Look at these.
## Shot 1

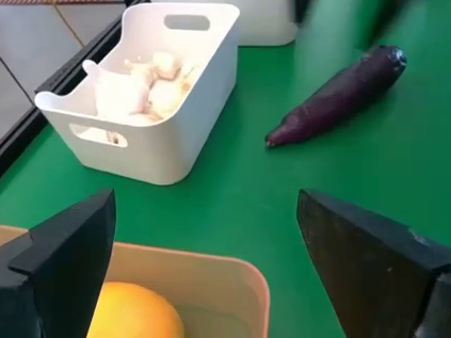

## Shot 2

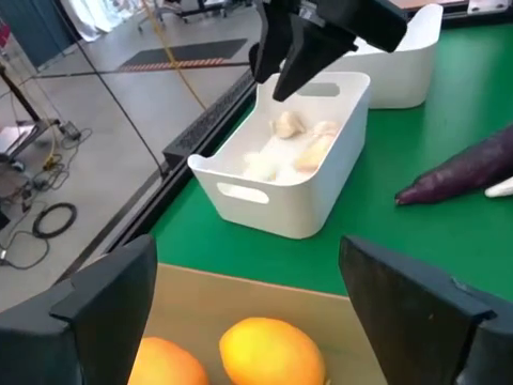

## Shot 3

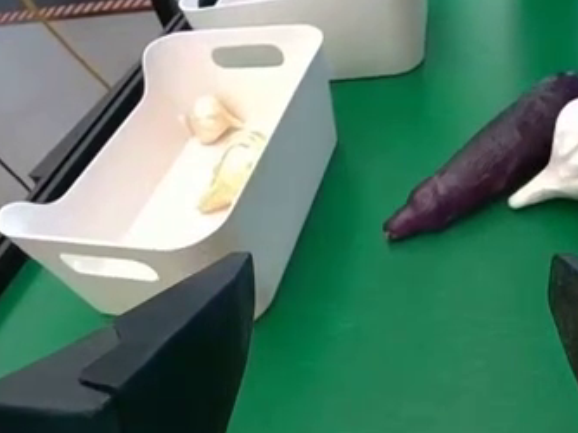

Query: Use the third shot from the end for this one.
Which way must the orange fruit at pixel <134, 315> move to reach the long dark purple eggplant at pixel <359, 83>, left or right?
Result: right
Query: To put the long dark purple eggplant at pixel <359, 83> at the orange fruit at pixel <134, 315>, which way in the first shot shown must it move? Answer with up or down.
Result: down
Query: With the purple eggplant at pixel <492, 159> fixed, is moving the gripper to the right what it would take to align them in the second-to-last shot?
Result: yes
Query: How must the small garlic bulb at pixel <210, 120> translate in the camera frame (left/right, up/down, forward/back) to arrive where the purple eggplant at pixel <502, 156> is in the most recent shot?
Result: 0.196 m right / 0.033 m down / 0.091 m back
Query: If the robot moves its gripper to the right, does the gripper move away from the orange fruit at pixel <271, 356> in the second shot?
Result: no
